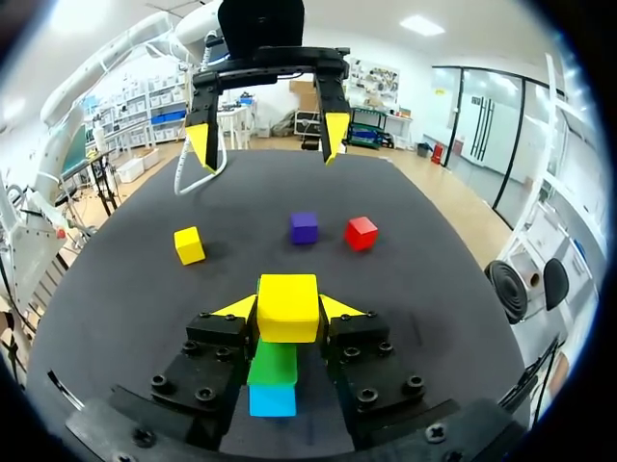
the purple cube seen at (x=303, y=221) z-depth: 25.3 cm.
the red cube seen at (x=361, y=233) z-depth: 24.1 cm.
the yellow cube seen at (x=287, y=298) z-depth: 10.4 cm.
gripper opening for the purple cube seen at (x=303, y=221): 3.2 cm.
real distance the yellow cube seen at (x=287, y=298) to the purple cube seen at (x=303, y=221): 15.6 cm.
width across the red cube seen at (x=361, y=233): 4.3 cm.
